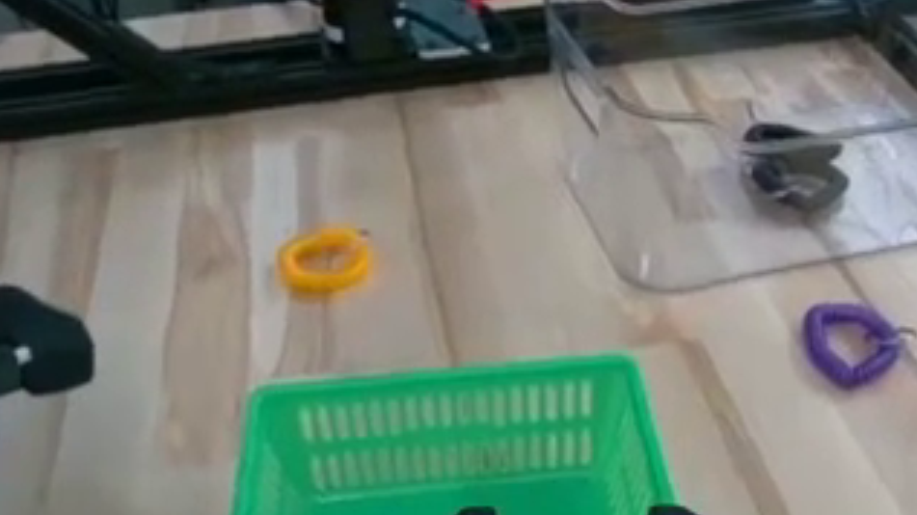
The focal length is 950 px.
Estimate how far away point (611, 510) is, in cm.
38.1
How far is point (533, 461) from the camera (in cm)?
39.7
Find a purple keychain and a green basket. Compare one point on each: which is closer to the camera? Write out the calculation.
Purple keychain: at (849, 374), depth ≈ 43.5 cm
Green basket: at (522, 441), depth ≈ 39.0 cm
Compare the depths: 39.0 < 43.5
Answer: green basket
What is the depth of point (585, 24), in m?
0.68
